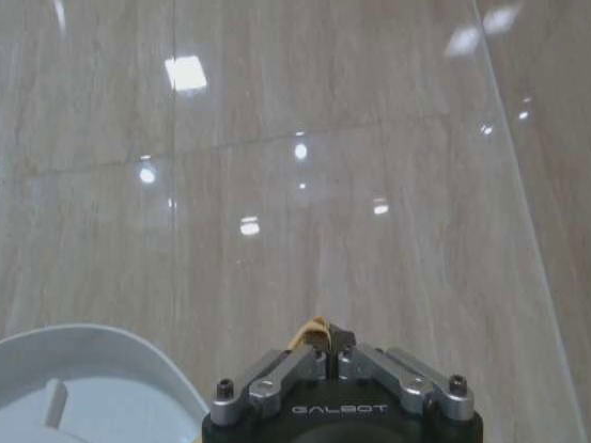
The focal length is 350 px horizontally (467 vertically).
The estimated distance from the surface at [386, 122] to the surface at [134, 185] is 521 mm.
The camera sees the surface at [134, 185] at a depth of 715 mm.
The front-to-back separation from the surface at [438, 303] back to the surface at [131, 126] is 151 mm.
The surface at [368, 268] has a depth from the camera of 629 mm.
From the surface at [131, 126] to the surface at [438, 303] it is 674 mm.
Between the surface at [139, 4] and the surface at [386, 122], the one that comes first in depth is the surface at [386, 122].
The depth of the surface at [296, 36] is 775 mm.
